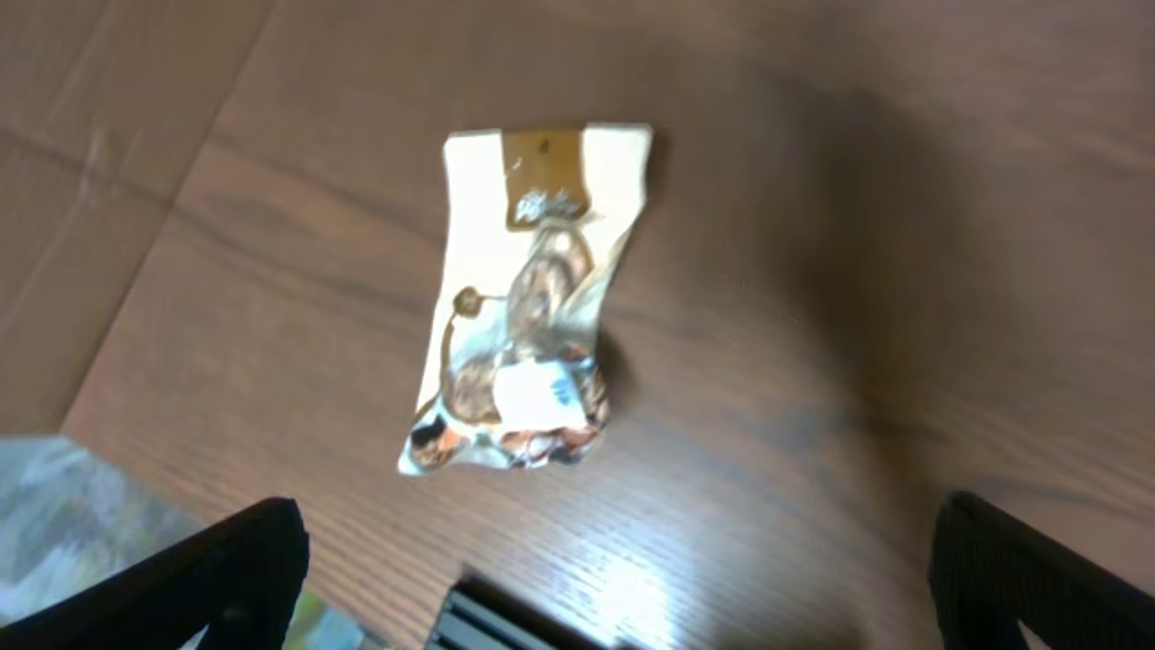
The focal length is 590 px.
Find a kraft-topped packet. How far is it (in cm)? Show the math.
Location: (547, 186)
Opposite edges: (502, 465), (551, 131)
Span in pixels = sqrt((551 - 502)^2 + (465 - 131)^2) = 338 px
Physical span ≈ 20.9 cm
Distance from the camera = focal length * physical span / span in pixels = 590 * 20.9 / 338 = 36.5 cm
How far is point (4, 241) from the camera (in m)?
0.394
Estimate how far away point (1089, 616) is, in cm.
6.3
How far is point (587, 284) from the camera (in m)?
0.360
